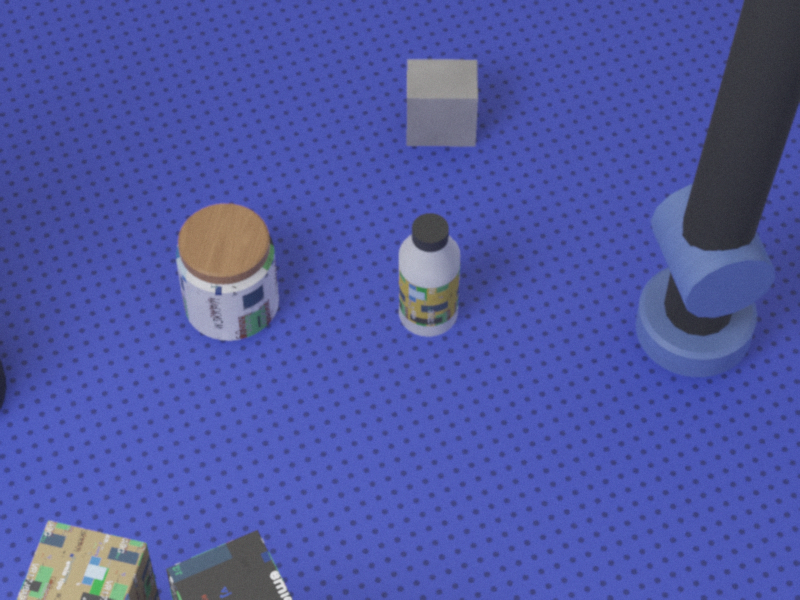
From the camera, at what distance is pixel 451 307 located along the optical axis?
158.7 centimetres

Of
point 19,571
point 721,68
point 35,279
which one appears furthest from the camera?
point 721,68

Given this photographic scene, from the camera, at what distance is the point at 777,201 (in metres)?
1.689

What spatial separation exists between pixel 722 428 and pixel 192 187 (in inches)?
20.18

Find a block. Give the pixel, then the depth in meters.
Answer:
[441,102], 1.673 meters

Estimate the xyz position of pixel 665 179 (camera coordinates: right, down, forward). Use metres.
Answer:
(0.237, -0.108, 1.703)

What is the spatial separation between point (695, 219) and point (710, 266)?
39 millimetres

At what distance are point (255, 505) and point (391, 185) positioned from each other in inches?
13.37

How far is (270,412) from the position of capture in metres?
1.565

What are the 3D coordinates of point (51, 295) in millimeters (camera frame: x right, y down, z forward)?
(-298, -4, 1631)

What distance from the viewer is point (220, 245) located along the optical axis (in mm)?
1542

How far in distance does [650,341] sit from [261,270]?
1.071ft

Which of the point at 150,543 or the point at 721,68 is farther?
the point at 721,68

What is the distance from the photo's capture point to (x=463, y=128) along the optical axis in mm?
1702

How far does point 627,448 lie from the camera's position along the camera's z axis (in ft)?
5.074

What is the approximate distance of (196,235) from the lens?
154.8cm

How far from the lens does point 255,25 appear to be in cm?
180.7

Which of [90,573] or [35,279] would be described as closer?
[90,573]
